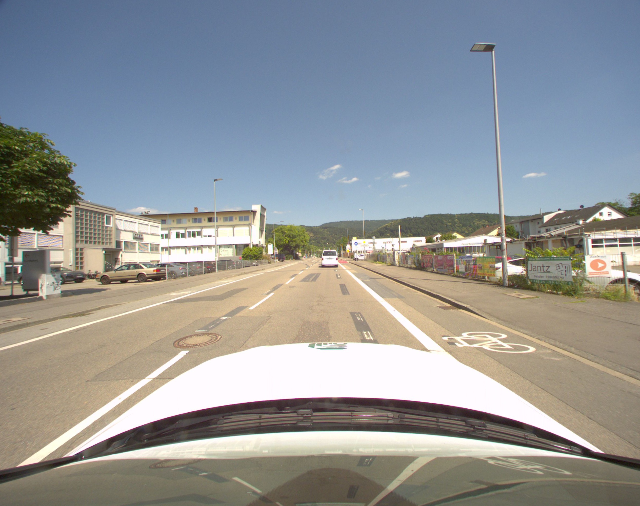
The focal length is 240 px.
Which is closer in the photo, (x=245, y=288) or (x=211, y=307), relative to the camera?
(x=211, y=307)

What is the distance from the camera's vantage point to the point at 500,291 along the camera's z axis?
7928 mm

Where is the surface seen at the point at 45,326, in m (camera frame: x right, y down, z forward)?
(-7.39, 1.94, 6.34)

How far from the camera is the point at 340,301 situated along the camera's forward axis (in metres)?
7.97

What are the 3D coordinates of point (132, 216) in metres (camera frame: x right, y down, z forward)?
(-28.96, -5.19, 36.07)

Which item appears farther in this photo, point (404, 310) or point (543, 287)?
point (543, 287)

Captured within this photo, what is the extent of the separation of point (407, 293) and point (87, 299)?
1302 centimetres

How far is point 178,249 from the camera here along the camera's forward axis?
5082 centimetres

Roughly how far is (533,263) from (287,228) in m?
71.5

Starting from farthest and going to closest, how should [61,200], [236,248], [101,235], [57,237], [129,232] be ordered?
[236,248]
[129,232]
[101,235]
[57,237]
[61,200]

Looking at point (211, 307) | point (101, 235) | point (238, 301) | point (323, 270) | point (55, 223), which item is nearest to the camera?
point (211, 307)

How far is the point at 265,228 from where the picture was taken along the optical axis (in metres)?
58.5

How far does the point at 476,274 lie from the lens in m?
11.0

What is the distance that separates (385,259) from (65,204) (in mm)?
26115

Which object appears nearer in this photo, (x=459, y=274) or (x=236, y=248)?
(x=459, y=274)

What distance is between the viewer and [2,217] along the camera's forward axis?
815 centimetres

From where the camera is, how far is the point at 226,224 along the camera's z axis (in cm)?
5216

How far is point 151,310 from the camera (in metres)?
7.53

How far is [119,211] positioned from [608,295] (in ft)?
151

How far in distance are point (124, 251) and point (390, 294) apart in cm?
4039

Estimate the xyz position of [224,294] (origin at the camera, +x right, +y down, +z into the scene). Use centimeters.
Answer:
(-421, 177, 1009)

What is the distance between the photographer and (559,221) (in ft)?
227

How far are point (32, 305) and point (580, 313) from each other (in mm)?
16236
